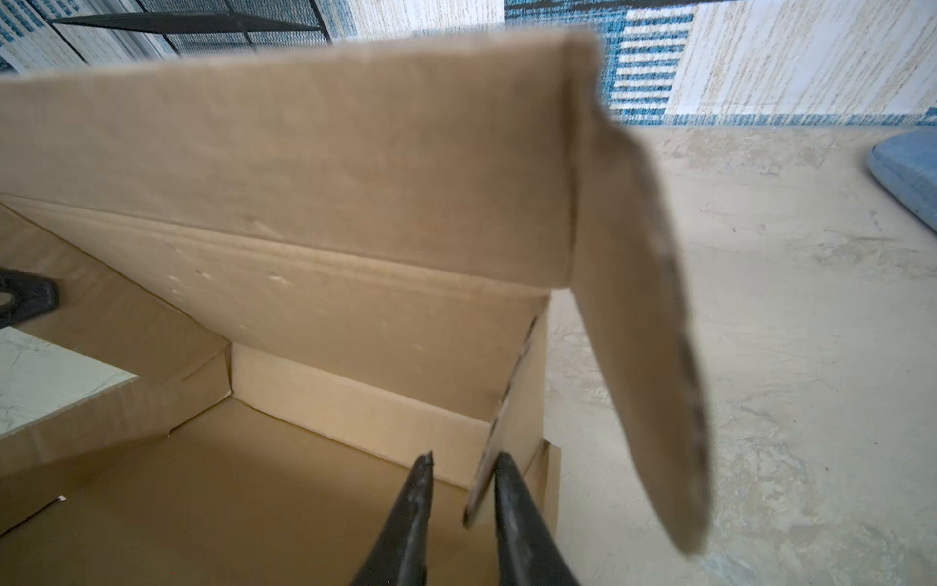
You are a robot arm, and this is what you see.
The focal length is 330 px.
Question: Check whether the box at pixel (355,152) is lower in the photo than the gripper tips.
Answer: No.

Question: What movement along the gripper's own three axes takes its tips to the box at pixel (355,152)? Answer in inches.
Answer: About 0.7 inches left, 3.2 inches up and 0.1 inches forward.

